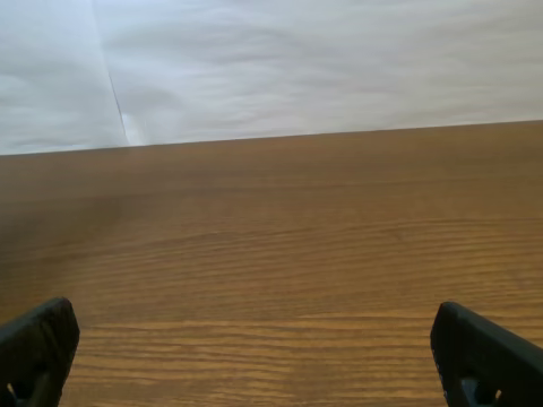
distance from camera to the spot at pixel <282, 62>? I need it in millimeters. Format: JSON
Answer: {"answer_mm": 572}
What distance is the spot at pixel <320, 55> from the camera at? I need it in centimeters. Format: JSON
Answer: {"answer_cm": 56.9}
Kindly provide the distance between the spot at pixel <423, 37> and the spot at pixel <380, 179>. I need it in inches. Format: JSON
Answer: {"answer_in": 9.3}
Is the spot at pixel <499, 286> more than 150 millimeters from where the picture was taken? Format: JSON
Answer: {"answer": true}
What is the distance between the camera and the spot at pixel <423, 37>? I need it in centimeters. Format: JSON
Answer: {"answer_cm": 56.1}
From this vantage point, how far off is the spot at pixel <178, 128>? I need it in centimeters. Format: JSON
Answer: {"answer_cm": 62.5}
